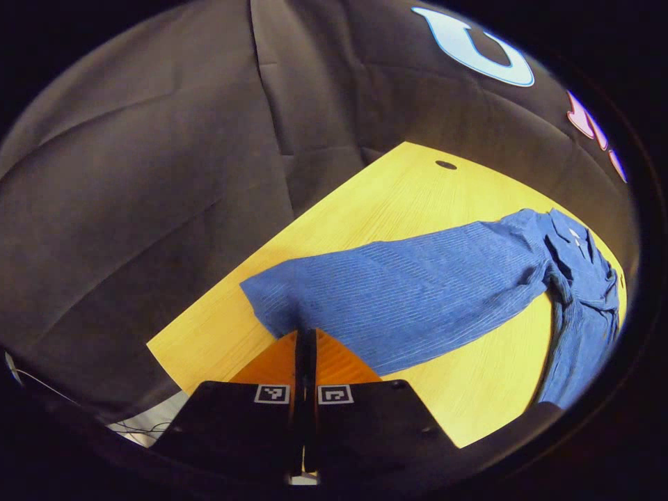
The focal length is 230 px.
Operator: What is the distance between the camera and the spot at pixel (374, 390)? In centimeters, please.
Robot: It's about 6.9 centimeters away.
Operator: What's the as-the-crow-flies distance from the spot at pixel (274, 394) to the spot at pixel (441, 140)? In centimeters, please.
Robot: approx 63.9 centimeters
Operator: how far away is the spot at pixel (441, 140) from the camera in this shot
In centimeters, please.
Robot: 46.8 centimeters from the camera.
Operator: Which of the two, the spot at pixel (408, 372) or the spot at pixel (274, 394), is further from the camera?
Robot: The spot at pixel (408, 372) is farther.
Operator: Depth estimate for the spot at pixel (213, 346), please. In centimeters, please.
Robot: That's 13.8 centimeters.
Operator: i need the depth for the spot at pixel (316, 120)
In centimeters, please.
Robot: Estimated at 50.7 centimeters.
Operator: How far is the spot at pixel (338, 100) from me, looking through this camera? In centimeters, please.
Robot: Close to 48.4 centimeters.
